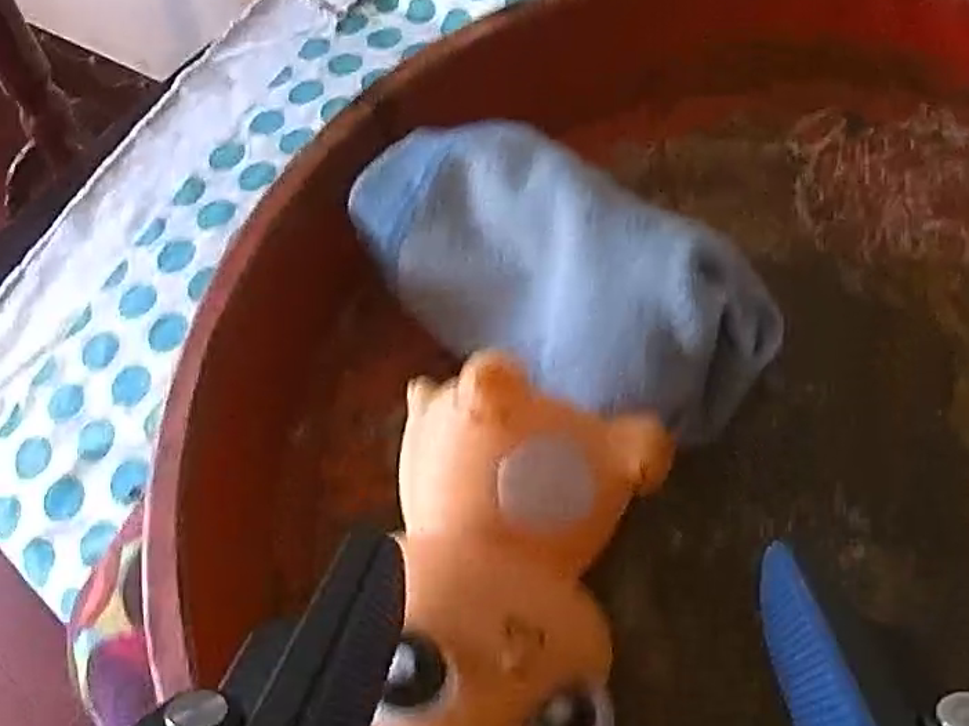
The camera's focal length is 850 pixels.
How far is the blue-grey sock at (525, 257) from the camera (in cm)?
19.5
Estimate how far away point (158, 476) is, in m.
0.153
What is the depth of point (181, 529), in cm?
14.7
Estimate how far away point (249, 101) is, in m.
0.510
